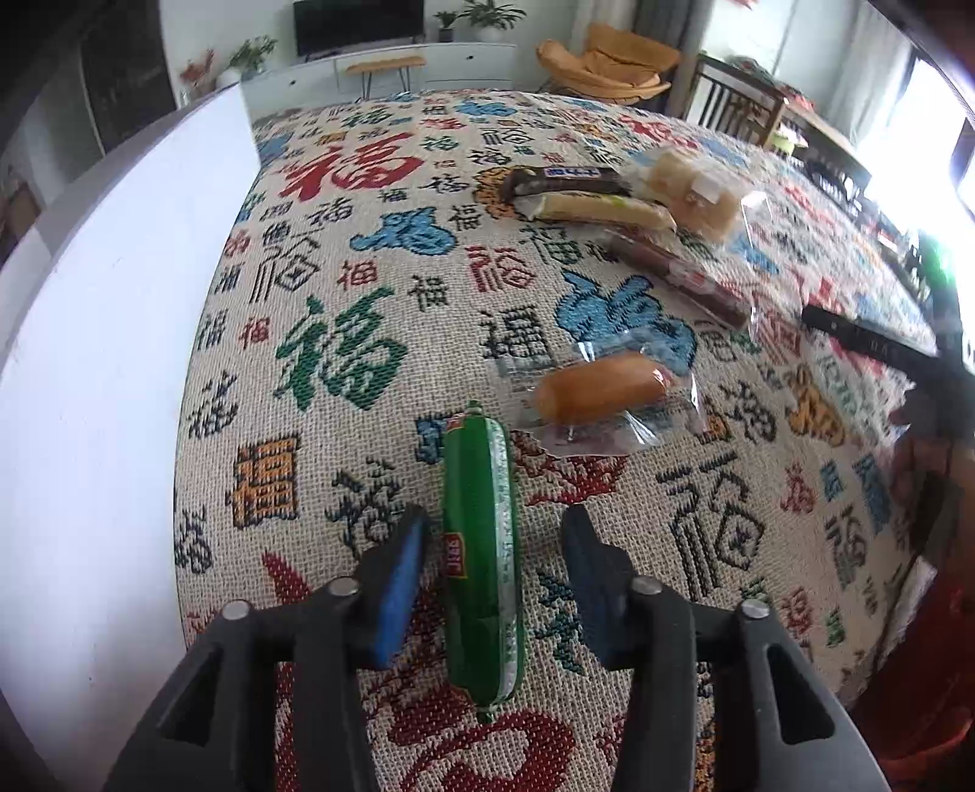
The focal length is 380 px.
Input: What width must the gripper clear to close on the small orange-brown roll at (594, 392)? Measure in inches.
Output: 0.9 in.
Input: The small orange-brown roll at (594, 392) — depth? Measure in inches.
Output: 5.5 in.
